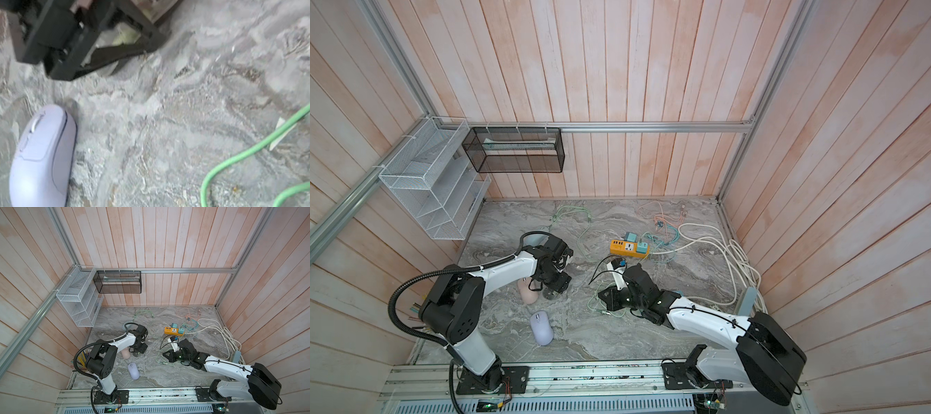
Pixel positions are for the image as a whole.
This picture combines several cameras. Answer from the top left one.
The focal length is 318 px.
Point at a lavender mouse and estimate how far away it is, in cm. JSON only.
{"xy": [42, 172], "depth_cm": 27.4}
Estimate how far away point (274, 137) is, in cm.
18.8
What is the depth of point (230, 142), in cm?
20.6
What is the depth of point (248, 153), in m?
0.195
